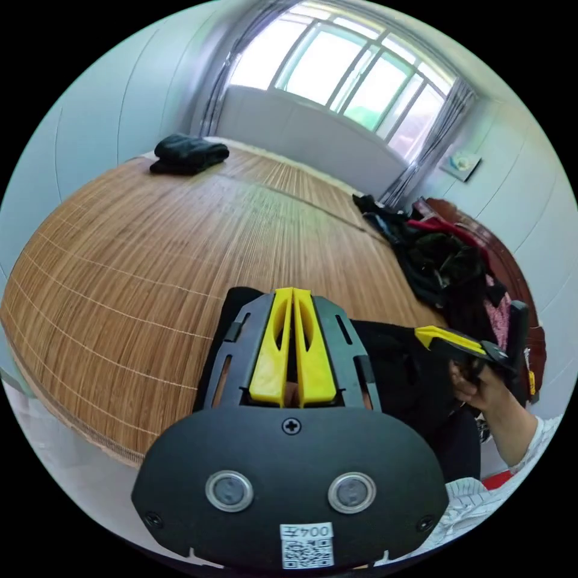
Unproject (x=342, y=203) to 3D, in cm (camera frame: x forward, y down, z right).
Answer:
(85.2, -51.2, 28.2)

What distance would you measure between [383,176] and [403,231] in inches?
69.64

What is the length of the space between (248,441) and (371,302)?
433 mm

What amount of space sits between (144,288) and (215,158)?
0.680m

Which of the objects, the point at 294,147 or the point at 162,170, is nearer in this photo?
the point at 162,170

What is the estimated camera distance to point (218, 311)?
24.6 centimetres

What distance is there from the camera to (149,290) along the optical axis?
21.3cm

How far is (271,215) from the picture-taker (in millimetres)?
470

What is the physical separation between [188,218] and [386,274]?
0.624 metres

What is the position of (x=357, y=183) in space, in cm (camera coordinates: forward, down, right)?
(190.0, -147.9, 88.2)

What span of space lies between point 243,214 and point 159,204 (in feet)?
0.783

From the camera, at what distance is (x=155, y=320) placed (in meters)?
0.195

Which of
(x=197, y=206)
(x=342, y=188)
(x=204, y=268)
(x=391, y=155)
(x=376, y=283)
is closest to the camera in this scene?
(x=204, y=268)

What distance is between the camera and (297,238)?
0.443 m

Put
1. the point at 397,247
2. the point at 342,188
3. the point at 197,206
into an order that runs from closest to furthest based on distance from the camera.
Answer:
the point at 197,206
the point at 397,247
the point at 342,188

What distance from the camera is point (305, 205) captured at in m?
0.612

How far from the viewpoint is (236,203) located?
1.451 feet

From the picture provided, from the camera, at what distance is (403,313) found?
452mm

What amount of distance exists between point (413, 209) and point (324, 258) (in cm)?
212.9

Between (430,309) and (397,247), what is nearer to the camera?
(430,309)

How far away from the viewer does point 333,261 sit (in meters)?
0.446

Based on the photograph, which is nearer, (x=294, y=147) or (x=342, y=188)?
(x=342, y=188)

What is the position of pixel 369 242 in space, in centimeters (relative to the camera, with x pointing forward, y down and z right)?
(64.9, -21.8, 32.2)
